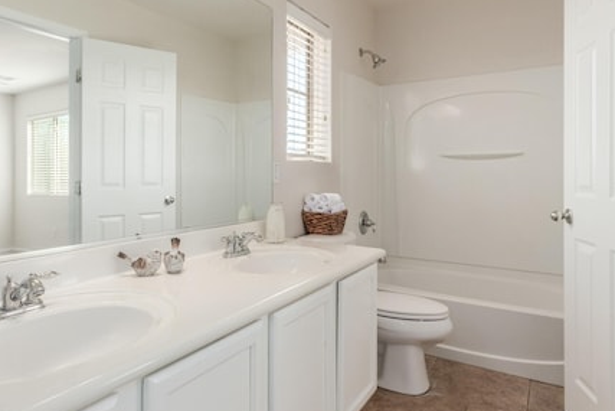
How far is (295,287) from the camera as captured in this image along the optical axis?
1.23 metres

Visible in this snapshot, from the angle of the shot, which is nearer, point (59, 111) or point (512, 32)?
point (59, 111)

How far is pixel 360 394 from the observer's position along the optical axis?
71.1 inches

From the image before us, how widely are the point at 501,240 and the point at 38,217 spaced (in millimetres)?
2973

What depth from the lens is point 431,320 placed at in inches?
85.0

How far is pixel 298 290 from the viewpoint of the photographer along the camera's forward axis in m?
1.24

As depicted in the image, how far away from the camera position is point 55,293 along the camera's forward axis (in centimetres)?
104

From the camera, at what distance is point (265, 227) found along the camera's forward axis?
2.05 metres

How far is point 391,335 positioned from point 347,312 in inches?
26.0

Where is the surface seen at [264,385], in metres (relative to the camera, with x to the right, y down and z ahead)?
(-0.13, 0.50, 1.13)

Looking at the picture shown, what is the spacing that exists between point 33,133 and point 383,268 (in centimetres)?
278

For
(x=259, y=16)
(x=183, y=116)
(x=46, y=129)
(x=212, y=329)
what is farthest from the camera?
(x=259, y=16)

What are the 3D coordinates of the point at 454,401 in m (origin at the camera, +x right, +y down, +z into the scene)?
(0.71, 0.97, 2.16)

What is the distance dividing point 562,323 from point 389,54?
2.21m

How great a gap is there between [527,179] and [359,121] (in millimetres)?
1215

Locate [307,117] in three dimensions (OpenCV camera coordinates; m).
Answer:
(-0.01, -0.54, 2.45)

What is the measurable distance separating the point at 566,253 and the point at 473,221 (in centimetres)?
123

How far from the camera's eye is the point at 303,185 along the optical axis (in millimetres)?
2395

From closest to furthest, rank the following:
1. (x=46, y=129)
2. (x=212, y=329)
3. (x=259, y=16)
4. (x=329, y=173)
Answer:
1. (x=212, y=329)
2. (x=46, y=129)
3. (x=259, y=16)
4. (x=329, y=173)

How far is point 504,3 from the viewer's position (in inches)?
119

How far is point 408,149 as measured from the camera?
3348mm

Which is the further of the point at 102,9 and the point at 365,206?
the point at 365,206

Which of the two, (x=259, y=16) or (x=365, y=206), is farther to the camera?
(x=365, y=206)
